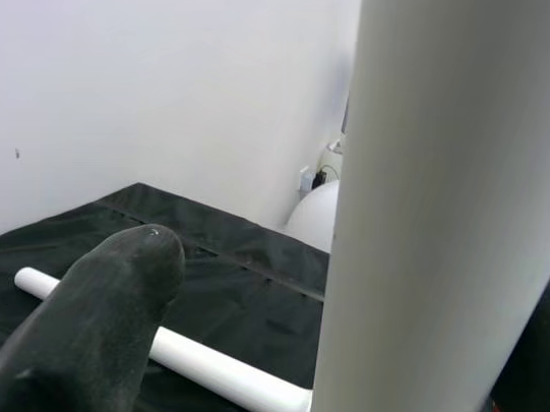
The distance from the camera to the point at column 385, row 378 is 6 cm.
The Euclidean distance from the point at column 129, row 333 to the point at column 527, row 245 measures 6 cm.
Of the point at column 301, row 290 and the point at column 527, row 245, the more distant from the viewpoint is the point at column 301, row 290.
Between the point at column 31, row 261 and the point at column 129, row 333, the object deeper in the scene is the point at column 31, row 261.
Looking at the point at column 282, row 256 and the point at column 403, row 201, the one further back is the point at column 282, row 256.
